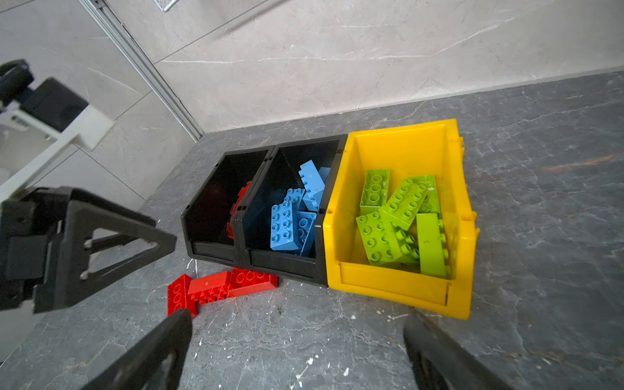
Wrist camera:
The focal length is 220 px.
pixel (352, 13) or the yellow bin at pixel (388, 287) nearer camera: The yellow bin at pixel (388, 287)
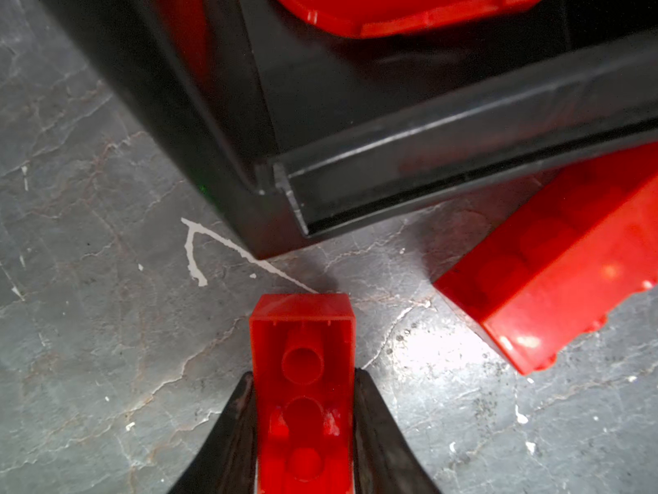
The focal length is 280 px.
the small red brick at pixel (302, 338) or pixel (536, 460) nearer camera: The small red brick at pixel (302, 338)
